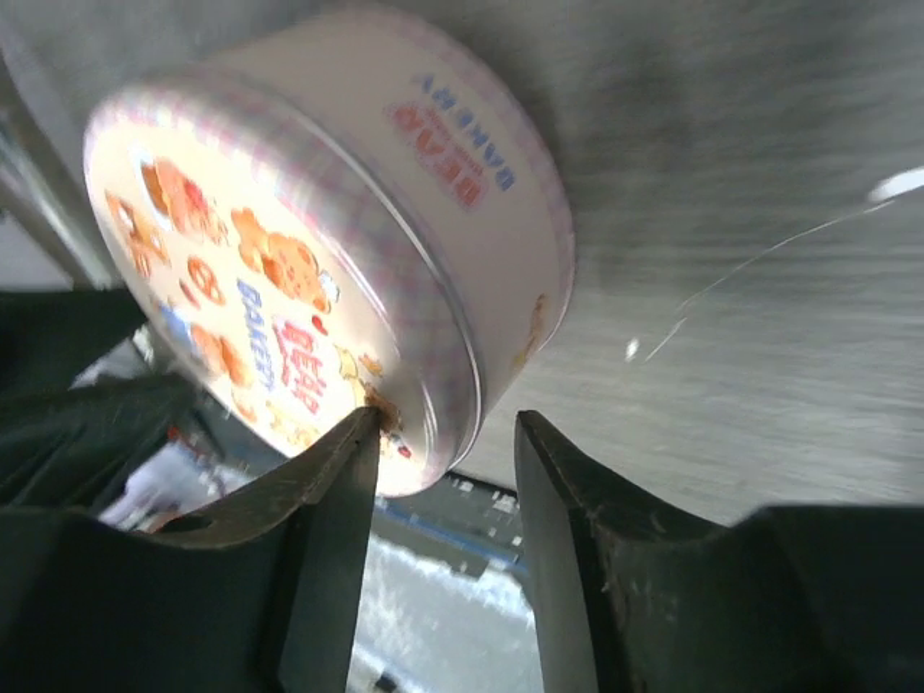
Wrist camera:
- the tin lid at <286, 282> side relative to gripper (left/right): left
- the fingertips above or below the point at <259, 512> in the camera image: above
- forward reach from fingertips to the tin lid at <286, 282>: 14 mm
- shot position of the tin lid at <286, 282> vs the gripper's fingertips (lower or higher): higher
